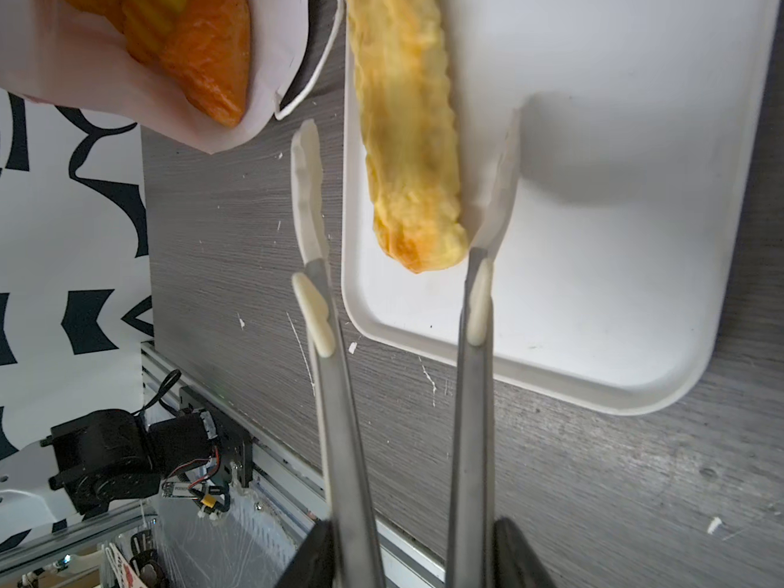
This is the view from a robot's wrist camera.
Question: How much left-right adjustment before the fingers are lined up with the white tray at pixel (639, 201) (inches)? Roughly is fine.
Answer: right 4

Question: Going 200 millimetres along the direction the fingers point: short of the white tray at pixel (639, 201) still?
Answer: no

